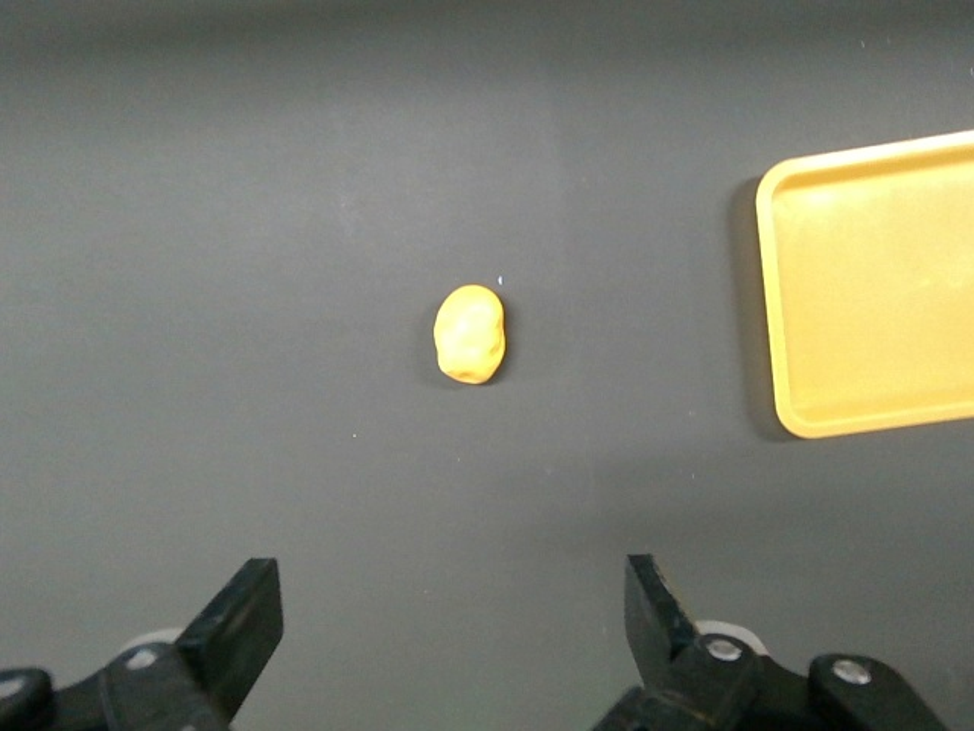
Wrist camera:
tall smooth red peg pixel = not found
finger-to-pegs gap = can't see any pegs
